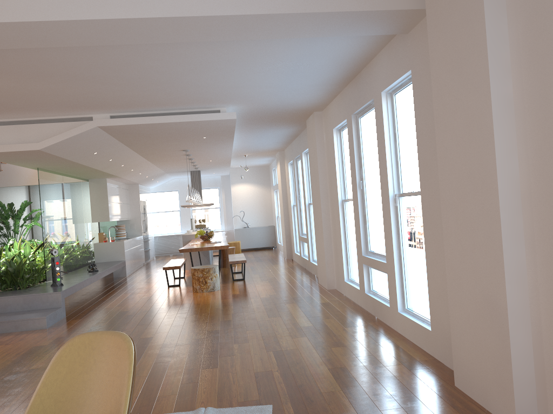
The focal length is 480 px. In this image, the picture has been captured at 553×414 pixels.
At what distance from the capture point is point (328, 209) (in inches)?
286

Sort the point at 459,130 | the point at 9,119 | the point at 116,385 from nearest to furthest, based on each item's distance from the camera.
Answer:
the point at 116,385, the point at 459,130, the point at 9,119

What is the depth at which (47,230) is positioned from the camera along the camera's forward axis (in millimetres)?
8117

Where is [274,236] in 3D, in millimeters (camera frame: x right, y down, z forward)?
(-61, 966, 15431)

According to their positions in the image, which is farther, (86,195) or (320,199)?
(86,195)

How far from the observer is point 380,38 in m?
4.18

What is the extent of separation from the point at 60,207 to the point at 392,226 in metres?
6.67

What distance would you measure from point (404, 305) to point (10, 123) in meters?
5.37

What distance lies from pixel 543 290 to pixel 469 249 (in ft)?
1.76

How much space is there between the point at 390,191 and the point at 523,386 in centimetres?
235

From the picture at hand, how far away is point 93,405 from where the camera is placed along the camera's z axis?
7.32 feet

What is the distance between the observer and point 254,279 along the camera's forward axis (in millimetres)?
8911

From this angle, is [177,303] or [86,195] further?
[86,195]

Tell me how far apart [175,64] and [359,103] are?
206cm

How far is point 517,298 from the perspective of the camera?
2563 mm

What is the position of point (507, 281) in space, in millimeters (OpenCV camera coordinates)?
(1236, 397, 2558)

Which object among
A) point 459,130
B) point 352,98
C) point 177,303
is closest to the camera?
point 459,130

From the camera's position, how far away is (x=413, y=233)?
4.28m

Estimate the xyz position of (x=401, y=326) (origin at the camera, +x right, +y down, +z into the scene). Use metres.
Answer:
(1.19, 1.14, 4.55)

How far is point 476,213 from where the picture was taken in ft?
9.18

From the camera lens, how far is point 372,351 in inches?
162

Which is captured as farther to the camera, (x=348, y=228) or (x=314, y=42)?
(x=348, y=228)

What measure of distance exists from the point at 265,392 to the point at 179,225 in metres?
13.2
